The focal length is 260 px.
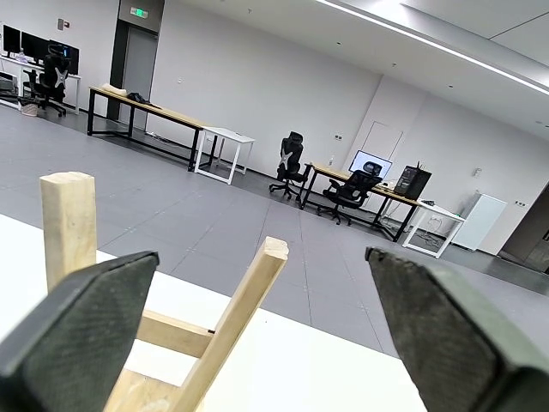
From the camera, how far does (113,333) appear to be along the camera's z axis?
6.8 cm

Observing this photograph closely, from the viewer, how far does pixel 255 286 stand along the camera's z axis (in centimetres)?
14.5

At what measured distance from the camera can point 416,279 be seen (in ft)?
0.230

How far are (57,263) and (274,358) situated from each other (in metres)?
0.290

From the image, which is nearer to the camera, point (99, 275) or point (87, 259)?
point (99, 275)

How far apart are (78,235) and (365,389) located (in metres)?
0.375

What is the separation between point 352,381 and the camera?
1.160ft

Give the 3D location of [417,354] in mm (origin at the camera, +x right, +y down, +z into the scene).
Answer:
(38, 32, 68)

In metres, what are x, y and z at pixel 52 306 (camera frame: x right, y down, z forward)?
(-0.045, 0.016, 0.054)

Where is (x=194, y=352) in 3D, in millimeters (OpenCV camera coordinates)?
(-56, 91, 193)

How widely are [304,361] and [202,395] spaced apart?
0.699 feet

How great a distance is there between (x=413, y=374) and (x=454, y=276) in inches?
1.12

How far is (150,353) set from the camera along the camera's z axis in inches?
12.35

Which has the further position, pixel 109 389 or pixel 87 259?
pixel 87 259

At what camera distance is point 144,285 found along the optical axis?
0.276 feet

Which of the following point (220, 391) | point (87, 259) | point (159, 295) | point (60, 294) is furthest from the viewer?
point (159, 295)

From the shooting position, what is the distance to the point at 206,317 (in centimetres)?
38.3

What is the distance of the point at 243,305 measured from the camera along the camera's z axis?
5.86 inches

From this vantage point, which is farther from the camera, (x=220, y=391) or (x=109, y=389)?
(x=220, y=391)

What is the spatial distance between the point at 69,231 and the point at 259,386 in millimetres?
273

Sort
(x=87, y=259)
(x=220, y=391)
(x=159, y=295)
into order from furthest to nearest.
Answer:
(x=159, y=295), (x=220, y=391), (x=87, y=259)

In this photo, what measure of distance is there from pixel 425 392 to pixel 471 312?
25mm

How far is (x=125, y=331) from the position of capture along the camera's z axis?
7.4cm
